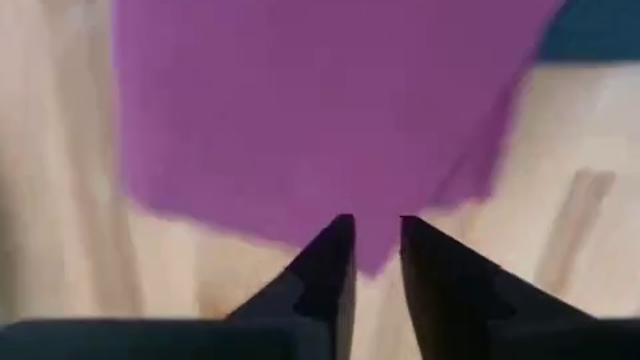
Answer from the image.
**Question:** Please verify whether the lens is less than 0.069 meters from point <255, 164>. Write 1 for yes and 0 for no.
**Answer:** 0

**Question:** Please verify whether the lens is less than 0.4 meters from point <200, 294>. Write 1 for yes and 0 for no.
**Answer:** 1

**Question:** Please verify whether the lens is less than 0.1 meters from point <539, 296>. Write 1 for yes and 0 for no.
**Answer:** 1

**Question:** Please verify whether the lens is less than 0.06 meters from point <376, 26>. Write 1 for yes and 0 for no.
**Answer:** 0

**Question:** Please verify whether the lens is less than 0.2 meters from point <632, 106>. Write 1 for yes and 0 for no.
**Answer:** 1

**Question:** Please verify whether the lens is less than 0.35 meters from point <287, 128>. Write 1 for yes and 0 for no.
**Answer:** 1

